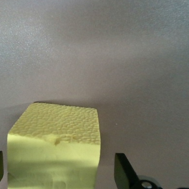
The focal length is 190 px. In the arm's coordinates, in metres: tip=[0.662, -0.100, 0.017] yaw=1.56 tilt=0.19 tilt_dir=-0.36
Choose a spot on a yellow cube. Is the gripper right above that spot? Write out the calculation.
Yellow cube: at (55, 162)
Spot straight below the gripper: (59, 162)
Offset right in the image ≈ 0.004 m
Offset up in the image ≈ 0.028 m
Image right, in the arm's axes = (cos(yaw), sin(yaw)) = (cos(1.56), sin(1.56)) = (0.011, 1.000)
Image up, in the arm's axes = (-sin(yaw), cos(yaw)) = (-1.000, 0.011)
Move = offset right × image right + offset up × image up = 0.004 × (0.011, 1.000) + 0.028 × (-1.000, 0.011) = (-0.028, 0.004) m
New position = tip + move = (0.662, -0.100) + (-0.028, 0.004) = (0.634, -0.096) m
Length of the move = √((-0.028)² + 0.004²) = 0.028 m
Lined up (within 0.02 m)? 0.028 ≥ 0.02, so no
